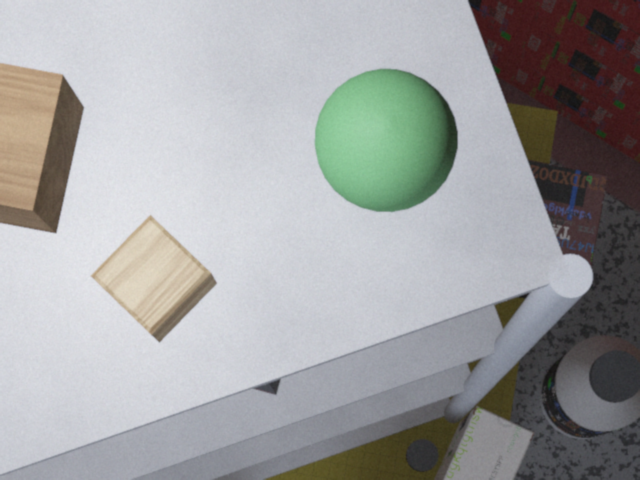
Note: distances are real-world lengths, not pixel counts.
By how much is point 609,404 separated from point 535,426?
0.144 meters

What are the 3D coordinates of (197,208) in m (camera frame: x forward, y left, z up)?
(0.545, 0.038, 0.010)

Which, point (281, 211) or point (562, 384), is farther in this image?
point (562, 384)

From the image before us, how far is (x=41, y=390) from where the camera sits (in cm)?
53.6

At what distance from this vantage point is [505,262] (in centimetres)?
54.0

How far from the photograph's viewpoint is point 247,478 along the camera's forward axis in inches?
46.46

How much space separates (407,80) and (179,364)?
111 millimetres

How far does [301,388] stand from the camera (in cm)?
75.3

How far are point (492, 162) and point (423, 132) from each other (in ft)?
0.152

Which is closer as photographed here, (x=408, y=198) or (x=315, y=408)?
(x=408, y=198)

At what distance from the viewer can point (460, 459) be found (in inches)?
39.99

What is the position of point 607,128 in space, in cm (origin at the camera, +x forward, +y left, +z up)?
(212.0, -34.6, 13.4)

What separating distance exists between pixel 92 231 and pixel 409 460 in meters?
0.658

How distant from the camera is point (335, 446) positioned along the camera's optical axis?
1.182 meters

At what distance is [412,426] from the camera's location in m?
1.183

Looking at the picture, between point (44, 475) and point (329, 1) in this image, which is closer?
point (329, 1)

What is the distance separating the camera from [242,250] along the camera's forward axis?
542 mm
